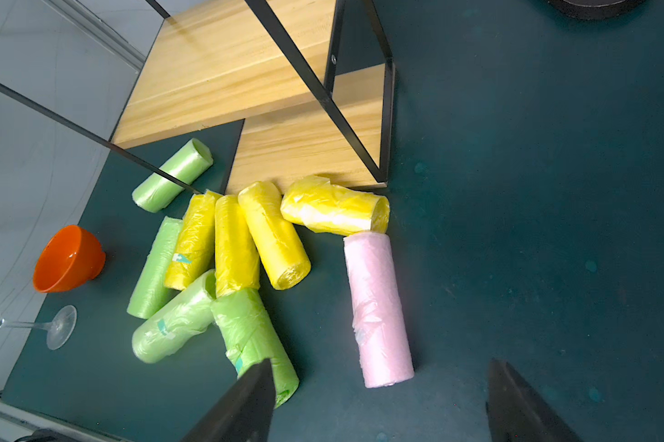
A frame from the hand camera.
1. Sliding the light green roll at <253, 343> away from the pink roll at <378, 318>? Push it left or right, as the camera sees it? Answer in JSON.
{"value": "left"}
2. After a quarter turn clockwise, is the pink roll at <378, 318> above or below the light green roll at <253, 343>? Answer in JSON.
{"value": "below"}
